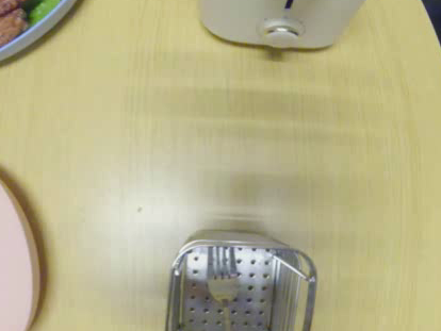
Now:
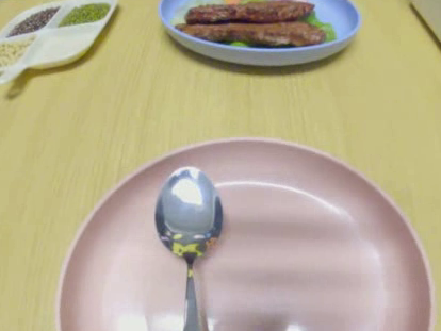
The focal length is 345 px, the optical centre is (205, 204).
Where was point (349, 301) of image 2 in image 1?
[4, 262]
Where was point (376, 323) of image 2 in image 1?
[20, 278]
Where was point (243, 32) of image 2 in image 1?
out of view
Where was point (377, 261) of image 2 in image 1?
[18, 236]
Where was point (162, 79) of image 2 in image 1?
out of view
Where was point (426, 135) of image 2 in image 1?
[107, 110]
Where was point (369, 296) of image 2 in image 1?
[14, 260]
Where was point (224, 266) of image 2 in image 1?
out of view
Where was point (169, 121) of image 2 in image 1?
out of view
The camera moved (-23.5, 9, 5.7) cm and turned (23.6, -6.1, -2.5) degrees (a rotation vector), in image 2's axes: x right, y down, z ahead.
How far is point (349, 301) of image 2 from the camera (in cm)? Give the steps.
Same point in image 1: (4, 262)
Lens distortion: too large to triangulate
Estimated depth ≈ 17.5 cm
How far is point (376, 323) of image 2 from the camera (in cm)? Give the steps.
Same point in image 1: (20, 278)
Lens distortion: too large to triangulate
Estimated depth ≈ 16.6 cm
